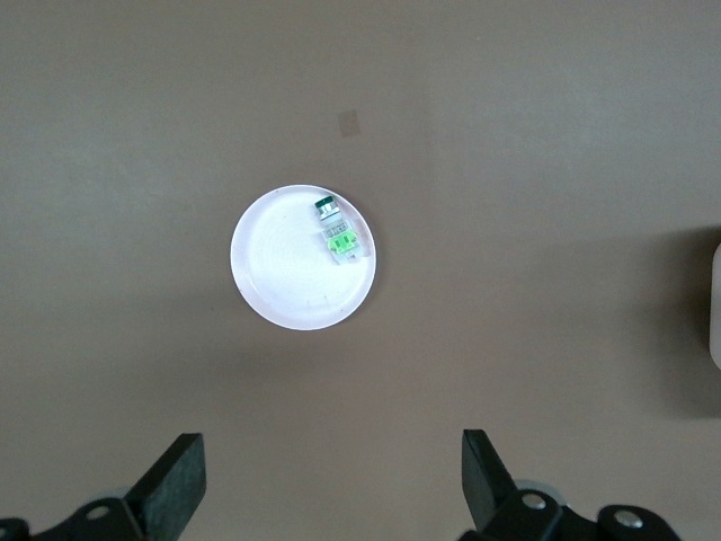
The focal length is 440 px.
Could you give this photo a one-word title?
Plate

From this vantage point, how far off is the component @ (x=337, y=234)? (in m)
approx. 0.533 metres

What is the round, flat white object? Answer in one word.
Plate

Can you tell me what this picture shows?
A small clear, white and green component rests on a round white plate on a plain brownish-grey surface, with two dark gripper fingers at the bottom edge.

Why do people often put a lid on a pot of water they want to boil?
The lid traps heat, so the water boils faster.

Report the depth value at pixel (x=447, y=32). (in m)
approx. 0.516 metres

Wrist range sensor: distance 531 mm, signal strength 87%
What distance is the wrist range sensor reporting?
531 mm

